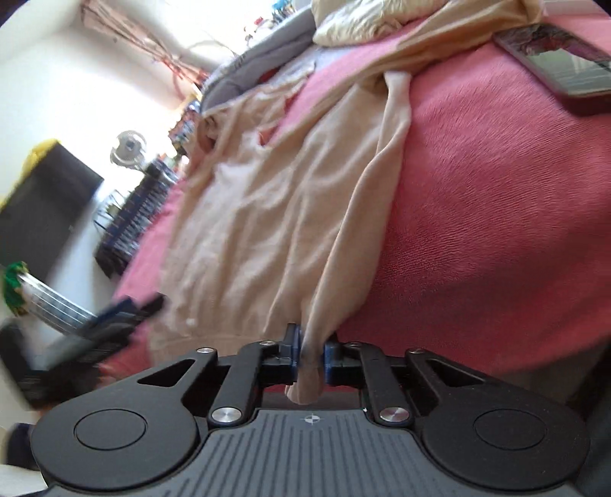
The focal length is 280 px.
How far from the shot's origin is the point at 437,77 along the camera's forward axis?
194 mm

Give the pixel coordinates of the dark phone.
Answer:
[561,65]

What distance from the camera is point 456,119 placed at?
0.529ft

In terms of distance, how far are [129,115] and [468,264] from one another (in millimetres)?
2626

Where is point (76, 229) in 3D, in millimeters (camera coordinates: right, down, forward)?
(-1434, -213, 1289)

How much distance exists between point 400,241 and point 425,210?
23mm

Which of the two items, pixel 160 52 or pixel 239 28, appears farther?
pixel 239 28

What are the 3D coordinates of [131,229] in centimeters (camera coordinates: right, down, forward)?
(-103.8, -20.3, 139.4)

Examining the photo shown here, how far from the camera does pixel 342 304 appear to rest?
124 millimetres

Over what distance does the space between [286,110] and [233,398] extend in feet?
1.541

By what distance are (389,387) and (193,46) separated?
293.8 centimetres

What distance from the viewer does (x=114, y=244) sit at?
1.284m

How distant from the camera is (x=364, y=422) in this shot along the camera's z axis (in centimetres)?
5.2

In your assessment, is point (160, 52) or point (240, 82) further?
point (160, 52)

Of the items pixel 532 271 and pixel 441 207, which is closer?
pixel 532 271

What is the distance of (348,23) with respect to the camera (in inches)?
20.43

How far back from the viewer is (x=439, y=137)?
162 millimetres

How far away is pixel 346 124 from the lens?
20.5cm
